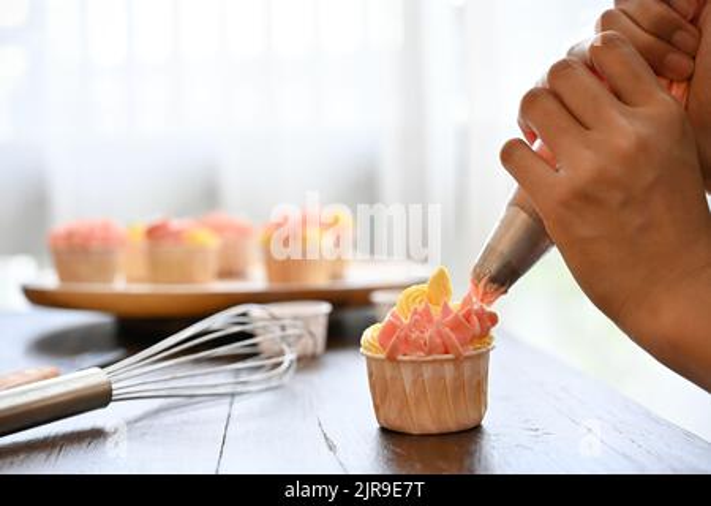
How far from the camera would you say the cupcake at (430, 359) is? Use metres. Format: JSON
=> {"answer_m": 0.771}
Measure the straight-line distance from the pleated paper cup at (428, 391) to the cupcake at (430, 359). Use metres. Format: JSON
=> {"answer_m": 0.015}
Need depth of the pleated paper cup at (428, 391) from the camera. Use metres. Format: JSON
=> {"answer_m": 0.773}
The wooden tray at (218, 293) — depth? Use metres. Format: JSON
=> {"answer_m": 1.113}
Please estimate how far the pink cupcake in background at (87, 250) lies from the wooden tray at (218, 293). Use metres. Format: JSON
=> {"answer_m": 0.143}
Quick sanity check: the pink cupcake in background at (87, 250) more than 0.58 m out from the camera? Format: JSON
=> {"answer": true}
